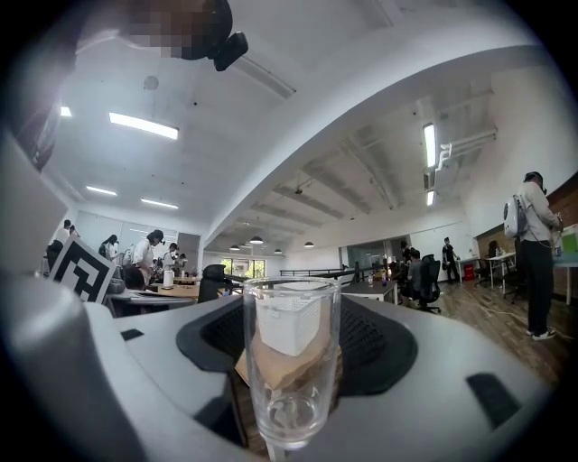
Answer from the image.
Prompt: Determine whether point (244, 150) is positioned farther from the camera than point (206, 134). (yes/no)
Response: Yes

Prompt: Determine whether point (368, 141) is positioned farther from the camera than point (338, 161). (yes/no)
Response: No

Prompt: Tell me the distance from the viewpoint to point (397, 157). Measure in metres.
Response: 2.64 m

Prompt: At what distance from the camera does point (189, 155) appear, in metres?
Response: 2.72 m

